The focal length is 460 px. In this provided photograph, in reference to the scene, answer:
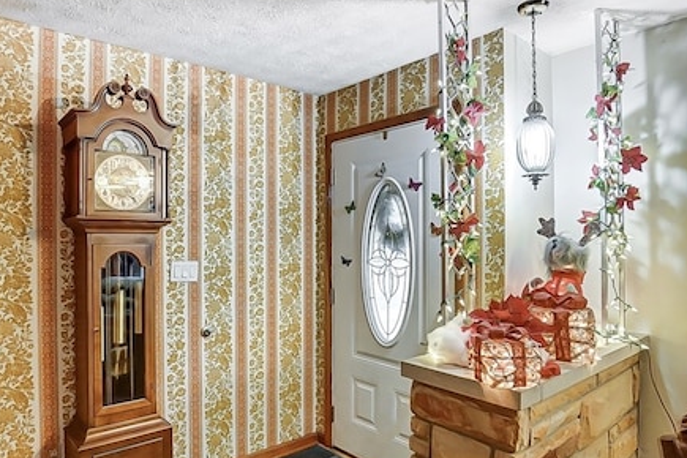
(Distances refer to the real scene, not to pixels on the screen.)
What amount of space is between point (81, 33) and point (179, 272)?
1.20 meters

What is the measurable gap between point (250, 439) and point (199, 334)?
74 cm

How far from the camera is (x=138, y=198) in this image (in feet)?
6.42

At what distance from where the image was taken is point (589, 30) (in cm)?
219

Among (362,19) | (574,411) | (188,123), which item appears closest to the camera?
(574,411)

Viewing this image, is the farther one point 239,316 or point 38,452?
point 239,316

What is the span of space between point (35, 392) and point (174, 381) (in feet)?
2.10

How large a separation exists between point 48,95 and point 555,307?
228 centimetres

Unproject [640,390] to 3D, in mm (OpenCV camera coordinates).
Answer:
(1324, 735, 2142)

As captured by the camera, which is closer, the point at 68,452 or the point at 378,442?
the point at 68,452

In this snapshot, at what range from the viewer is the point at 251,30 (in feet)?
6.88

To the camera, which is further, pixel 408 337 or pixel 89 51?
pixel 408 337

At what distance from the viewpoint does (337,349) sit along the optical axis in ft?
9.43

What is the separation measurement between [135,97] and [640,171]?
2230 mm

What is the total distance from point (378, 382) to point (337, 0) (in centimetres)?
195

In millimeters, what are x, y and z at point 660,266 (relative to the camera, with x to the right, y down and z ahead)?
(1373, 170, 2121)

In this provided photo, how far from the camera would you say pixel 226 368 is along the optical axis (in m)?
2.52

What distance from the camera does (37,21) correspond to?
193 cm

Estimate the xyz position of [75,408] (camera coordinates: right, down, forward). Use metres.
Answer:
(-1.25, 0.83, 1.99)

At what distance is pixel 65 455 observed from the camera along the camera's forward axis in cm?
193

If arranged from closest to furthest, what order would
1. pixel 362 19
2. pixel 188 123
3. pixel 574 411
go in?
pixel 574 411
pixel 362 19
pixel 188 123

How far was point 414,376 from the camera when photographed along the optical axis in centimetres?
158

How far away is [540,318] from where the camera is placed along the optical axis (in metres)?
1.68
